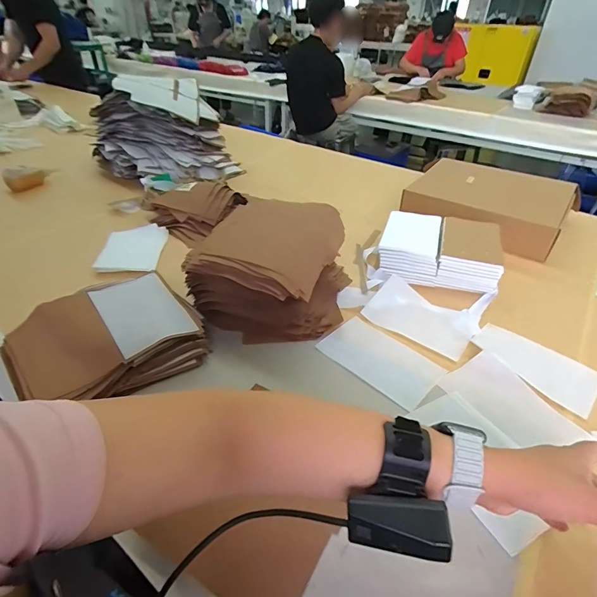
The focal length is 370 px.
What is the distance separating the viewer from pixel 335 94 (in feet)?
7.46

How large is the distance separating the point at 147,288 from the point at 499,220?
77.7cm

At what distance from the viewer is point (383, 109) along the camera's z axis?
2397 millimetres

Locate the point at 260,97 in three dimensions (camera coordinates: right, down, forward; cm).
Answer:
(-26.4, -141.0, 261.5)

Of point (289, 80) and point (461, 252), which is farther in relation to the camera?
point (289, 80)

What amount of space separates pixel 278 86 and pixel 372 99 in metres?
0.66

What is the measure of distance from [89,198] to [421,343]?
96.6cm

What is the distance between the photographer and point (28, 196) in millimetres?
1060

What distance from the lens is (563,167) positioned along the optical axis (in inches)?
81.49

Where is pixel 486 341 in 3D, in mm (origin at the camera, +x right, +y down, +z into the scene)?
(309, 71, 612)

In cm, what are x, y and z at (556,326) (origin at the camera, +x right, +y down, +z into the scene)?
(45.6, 4.9, 65.9)

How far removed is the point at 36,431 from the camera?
0.705ft

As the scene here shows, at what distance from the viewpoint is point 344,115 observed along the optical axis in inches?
90.67

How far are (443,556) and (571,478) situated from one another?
0.390ft

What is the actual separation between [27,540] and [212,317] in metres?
0.46

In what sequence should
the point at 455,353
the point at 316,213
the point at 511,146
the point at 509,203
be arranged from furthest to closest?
1. the point at 511,146
2. the point at 509,203
3. the point at 316,213
4. the point at 455,353

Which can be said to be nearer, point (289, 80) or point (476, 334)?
point (476, 334)

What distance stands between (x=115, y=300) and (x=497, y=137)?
247.4 centimetres

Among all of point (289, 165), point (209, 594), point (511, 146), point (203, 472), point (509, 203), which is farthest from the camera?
point (511, 146)

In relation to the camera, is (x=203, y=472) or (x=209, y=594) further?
(x=209, y=594)

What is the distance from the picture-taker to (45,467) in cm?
21.0

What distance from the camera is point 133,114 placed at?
109.9 centimetres

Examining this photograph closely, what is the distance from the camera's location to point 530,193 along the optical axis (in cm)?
93.9
